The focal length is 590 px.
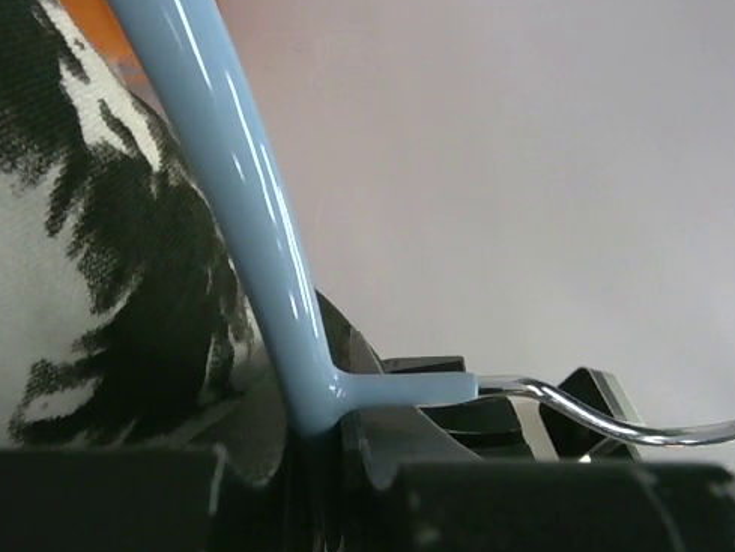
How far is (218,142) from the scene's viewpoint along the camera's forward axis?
0.064 m

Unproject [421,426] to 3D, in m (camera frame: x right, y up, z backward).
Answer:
(0.008, -0.022, -0.088)

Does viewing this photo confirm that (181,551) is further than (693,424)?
No

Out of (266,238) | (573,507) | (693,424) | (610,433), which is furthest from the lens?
(693,424)

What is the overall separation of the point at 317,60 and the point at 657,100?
50.8 centimetres

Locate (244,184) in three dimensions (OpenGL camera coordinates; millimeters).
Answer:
(-14, 11, -68)

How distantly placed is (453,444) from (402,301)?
0.828 metres

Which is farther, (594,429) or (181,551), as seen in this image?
(594,429)

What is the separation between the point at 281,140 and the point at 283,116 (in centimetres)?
3.9

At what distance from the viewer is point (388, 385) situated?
101 millimetres

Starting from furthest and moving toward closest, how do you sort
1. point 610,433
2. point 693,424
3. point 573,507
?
point 693,424, point 610,433, point 573,507

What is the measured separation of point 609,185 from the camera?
34.19 inches

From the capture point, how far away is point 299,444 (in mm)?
80

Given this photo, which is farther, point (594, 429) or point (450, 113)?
point (450, 113)

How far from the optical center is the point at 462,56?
901mm

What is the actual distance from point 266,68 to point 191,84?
95.2 cm

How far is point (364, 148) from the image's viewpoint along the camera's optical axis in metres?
0.918

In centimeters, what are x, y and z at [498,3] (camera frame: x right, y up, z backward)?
(19.7, 41.2, -89.7)

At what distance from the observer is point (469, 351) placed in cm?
89.0

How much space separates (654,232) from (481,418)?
0.664m

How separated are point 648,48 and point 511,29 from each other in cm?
19.5

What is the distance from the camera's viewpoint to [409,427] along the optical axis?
88mm

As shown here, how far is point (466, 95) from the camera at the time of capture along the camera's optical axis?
0.898m
